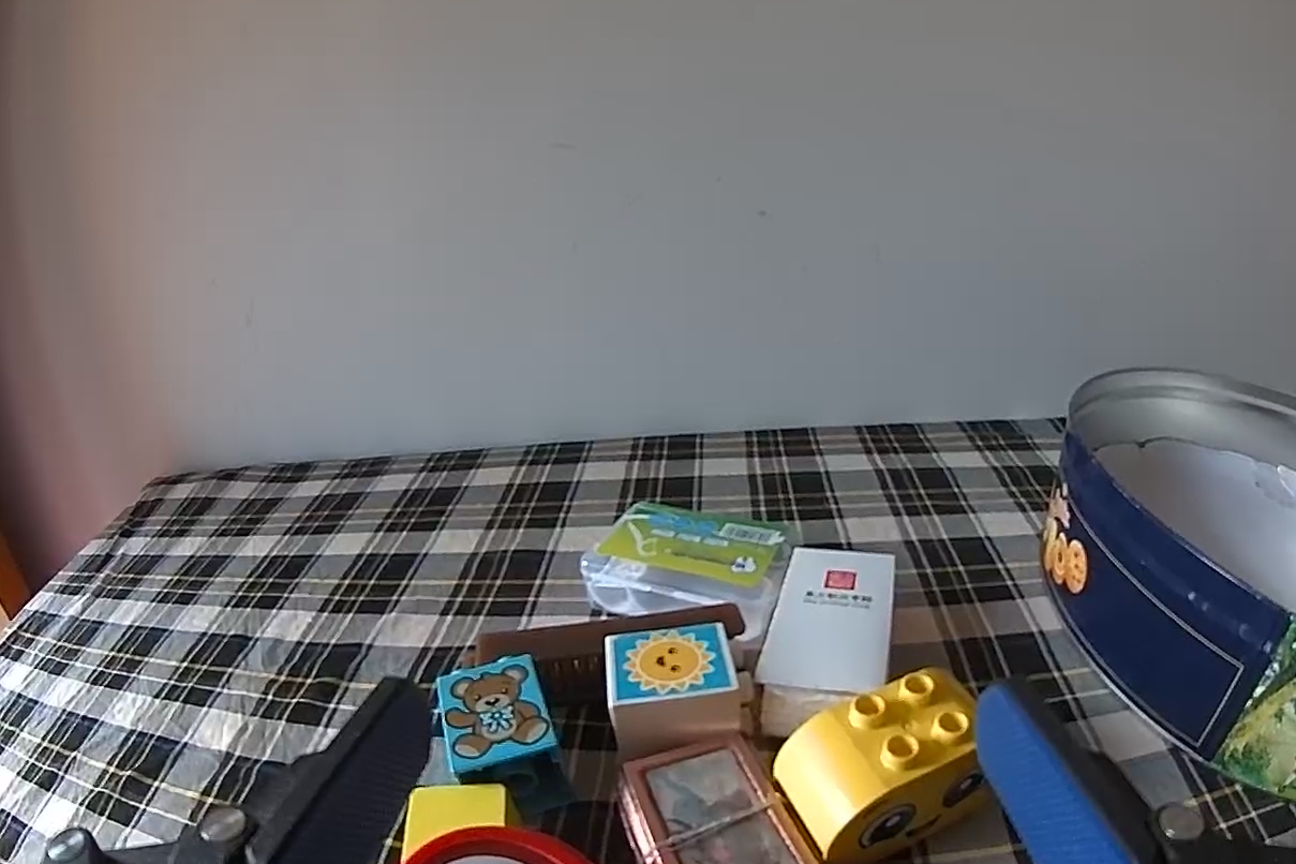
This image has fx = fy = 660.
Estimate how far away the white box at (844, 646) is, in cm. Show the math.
Real span ≈ 4.1 cm
Edge pixels: (764, 639), (890, 650)
Span in the image = sqrt((890 - 764)^2 + (650 - 639)^2) = 126 px
Depth = focal length * real span / span in the image = 660 * 4.1 / 126 = 21.5 cm
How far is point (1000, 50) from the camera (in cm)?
29.7
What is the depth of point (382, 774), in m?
0.082
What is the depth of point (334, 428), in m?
0.417
